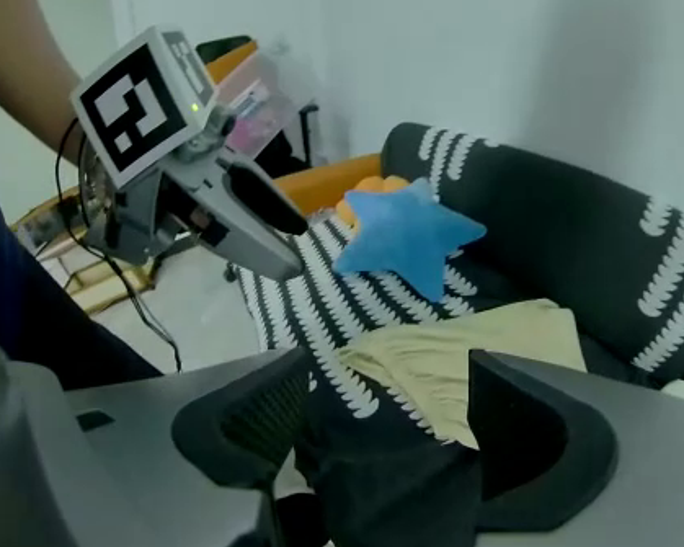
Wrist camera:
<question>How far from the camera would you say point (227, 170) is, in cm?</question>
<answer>18.3 centimetres.</answer>
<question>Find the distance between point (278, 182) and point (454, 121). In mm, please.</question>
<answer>573 millimetres.</answer>
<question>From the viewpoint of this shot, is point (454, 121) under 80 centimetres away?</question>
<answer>Yes.</answer>
